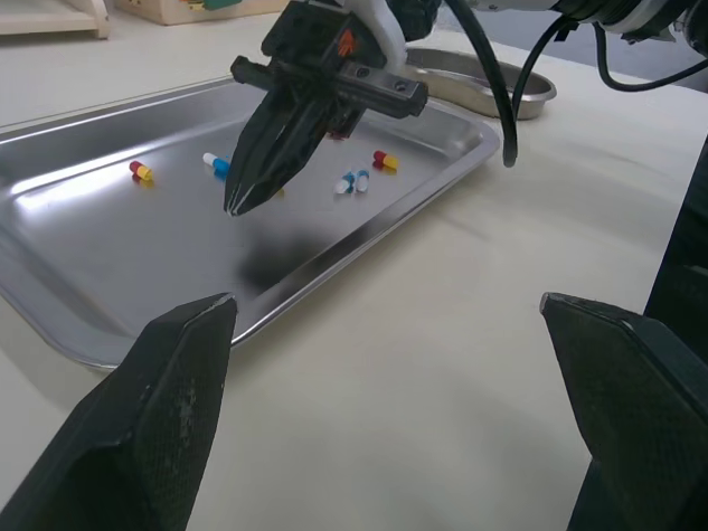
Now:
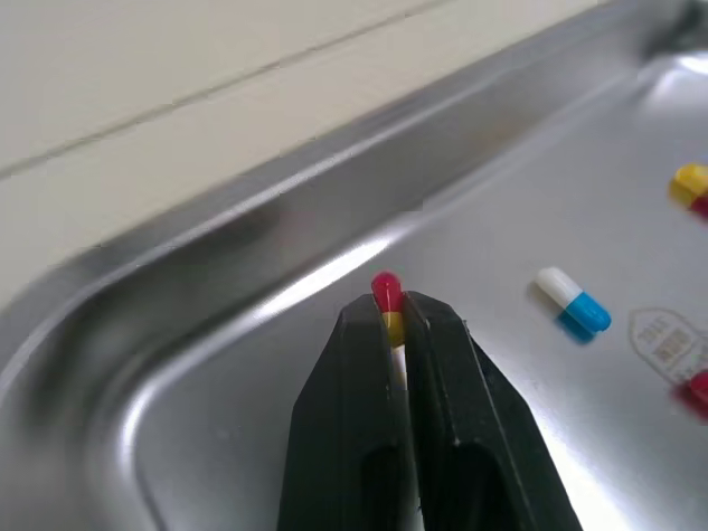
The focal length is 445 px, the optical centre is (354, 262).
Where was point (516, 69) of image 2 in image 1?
[208, 87]
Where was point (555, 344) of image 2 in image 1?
[211, 179]
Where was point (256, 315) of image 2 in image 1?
[57, 173]
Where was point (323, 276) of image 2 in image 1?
[97, 164]
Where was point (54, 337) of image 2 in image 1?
out of view
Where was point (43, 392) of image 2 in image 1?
out of view
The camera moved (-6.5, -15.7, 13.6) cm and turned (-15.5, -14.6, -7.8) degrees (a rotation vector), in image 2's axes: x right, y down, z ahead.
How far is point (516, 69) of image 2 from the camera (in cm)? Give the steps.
In image 1: (208, 87)
Lens distortion: small
With the camera's turn undone = (208, 87) rotated by (15.5, 14.6, 7.8) degrees = (349, -74)
Disparity in x = 349 - 516 = -167 px
Pixels from centre = 349 - 354 = -5 px
Depth = (focal length × move right - pixels from centre × move ahead) / disparity = (445 × (-6.5) - (-5) × 13.6) / (-167) = (-2892.5 - (-68)) / (-167) = -2824.5 / (-167) = 16.9 cm
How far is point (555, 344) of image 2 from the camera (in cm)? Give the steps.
In image 1: (211, 179)
Lens distortion: small
With the camera's turn undone = (211, 179) rotated by (15.5, 14.6, 7.8) degrees = (343, 39)
Disparity in y = 39 - 344 = -305 px
Pixels from centre = 39 - 262 = -223 px
Depth = (focal length × move down - pixels from centre × move ahead) / disparity = (445 × (-15.7) - (-223) × 13.6) / (-305) = (-6986.5 - (-3032.8)) / (-305) = -3953.7 / (-305) = 13.0 cm
